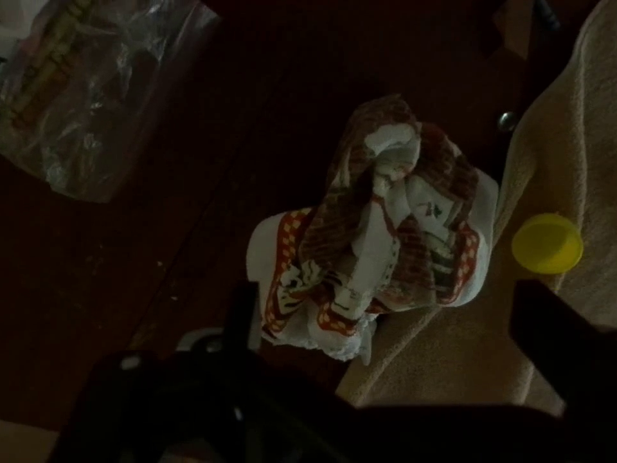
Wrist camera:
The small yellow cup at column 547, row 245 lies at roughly 457 mm from the camera.
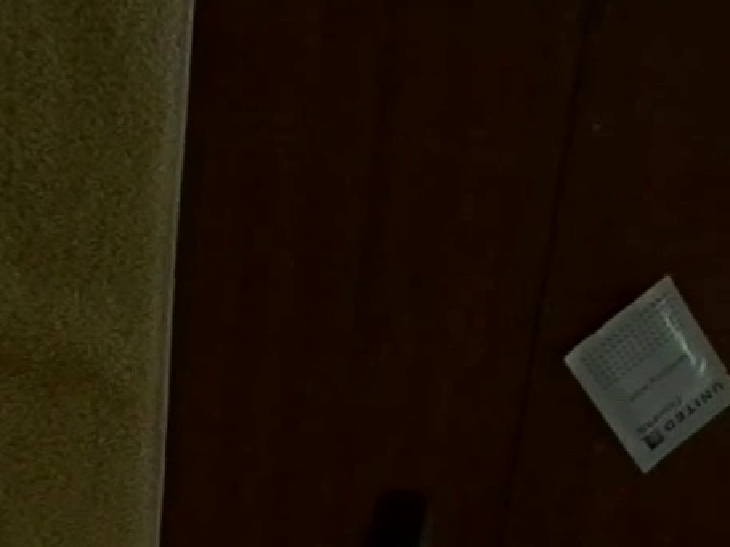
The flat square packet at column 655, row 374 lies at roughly 548 mm from the camera.
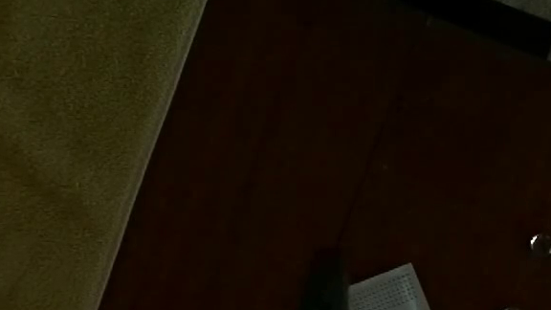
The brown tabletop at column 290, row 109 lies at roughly 557 mm from the camera.
